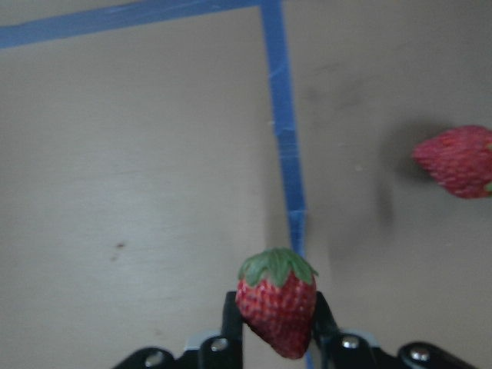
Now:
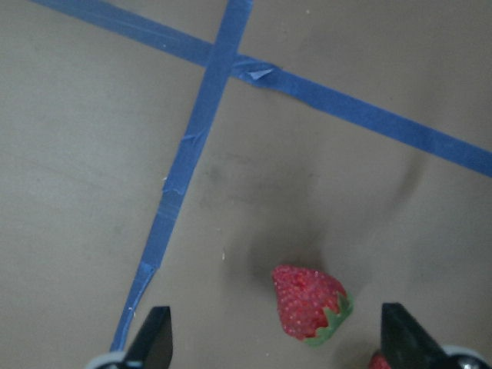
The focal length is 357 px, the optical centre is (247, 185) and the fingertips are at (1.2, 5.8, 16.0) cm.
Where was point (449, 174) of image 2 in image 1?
out of view
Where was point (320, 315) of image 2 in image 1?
[489, 154]
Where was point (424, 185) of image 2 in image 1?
out of view
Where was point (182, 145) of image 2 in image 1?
[273, 84]
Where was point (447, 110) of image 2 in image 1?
out of view
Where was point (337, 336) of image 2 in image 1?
out of view
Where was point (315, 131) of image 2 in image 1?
[382, 6]
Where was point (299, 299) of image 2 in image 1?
[459, 153]
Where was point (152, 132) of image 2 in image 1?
[241, 87]
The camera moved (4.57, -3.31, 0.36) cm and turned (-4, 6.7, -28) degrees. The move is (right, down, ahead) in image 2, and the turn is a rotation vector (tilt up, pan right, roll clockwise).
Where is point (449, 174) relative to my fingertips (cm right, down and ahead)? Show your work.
Same point in image 1: out of view, so can't triangulate
Estimated depth ≈ 15.9 cm
Right of the camera = (x − centre x) × depth ÷ focal length = (449 − 247) × 15.9 ÷ 357 = 9.0 cm
Down from the camera = (y − centre y) × depth ÷ focal length = (174 − 185) × 15.9 ÷ 357 = -0.5 cm
From the fingertips = (right, down, depth) − fingertips = (9.0, -0.5, 15.9) − (1.2, 5.8, 16.0) = (7.8, -6.3, -0.1) cm
Between the fingers? no
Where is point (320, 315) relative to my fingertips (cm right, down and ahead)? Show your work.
Same point in image 1: (489, 154)
Lens distortion: small
Without the rotation = (489, 154) rotated by (4, -6.7, 28) degrees = (426, 233)
Parallax in x = 426 − 320 = 106 px
Pixels from centre = 426 − 247 = 179 px
Depth = (focal length × move right − pixels from centre × move ahead) ÷ parallax = (357 × 4.57 − 179 × 0.36) ÷ 106 = (1631.49 − 64.44) ÷ 106 = 1567.05 ÷ 106 = 14.8 cm
Right of the camera = (x − centre x) × depth ÷ focal length = (320 − 247) × 14.8 ÷ 357 = 3.0 cm
Down from the camera = (y − centre y) × depth ÷ focal length = (315 − 185) × 14.8 ÷ 357 = 5.4 cm
From the fingertips = (right, down, depth) − fingertips = (3.0, 5.4, 14.8) − (1.2, 5.8, 16.0) = (1.8, -0.4, -1.2) cm
Between the fingers? yes
